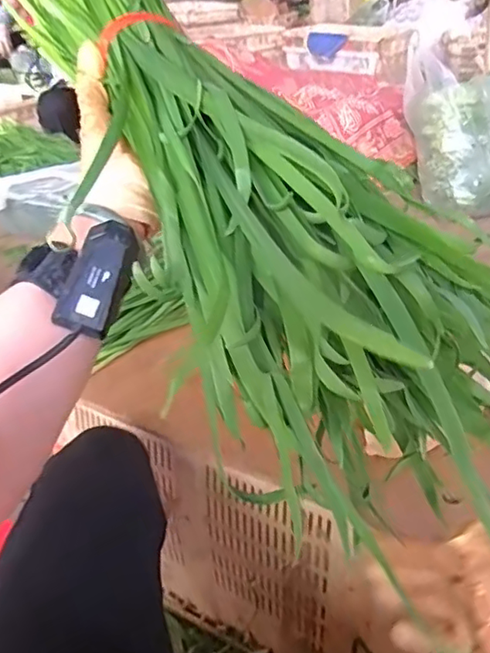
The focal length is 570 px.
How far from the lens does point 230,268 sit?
29.2cm

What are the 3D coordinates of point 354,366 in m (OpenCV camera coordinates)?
(0.055, 0.020, 0.279)

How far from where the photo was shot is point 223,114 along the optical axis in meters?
0.328

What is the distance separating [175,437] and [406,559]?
40.6 centimetres

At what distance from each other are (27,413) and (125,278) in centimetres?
9.8

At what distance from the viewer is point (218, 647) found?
0.843m

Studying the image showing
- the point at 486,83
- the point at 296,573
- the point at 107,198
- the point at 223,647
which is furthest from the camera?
the point at 486,83

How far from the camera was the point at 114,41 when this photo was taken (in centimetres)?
42.3

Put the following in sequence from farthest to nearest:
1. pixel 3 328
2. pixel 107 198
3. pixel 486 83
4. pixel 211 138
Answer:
pixel 486 83
pixel 107 198
pixel 3 328
pixel 211 138

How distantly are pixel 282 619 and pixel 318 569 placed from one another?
0.153m

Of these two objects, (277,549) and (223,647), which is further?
(223,647)

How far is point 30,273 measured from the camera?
38.8cm

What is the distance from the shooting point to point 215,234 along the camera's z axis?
1.009 feet

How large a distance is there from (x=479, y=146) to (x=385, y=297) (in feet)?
6.197

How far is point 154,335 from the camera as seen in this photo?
86.2cm

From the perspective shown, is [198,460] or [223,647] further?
[223,647]

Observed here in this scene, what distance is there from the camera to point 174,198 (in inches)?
13.58

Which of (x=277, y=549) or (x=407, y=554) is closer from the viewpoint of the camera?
(x=407, y=554)

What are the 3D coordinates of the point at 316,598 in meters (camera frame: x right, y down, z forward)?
(0.091, 0.338, 0.703)

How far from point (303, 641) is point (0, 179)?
1.776 meters

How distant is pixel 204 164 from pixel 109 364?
539 mm

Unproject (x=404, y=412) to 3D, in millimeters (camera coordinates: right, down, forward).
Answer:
(99, 53, 341)

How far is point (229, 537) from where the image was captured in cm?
74.4
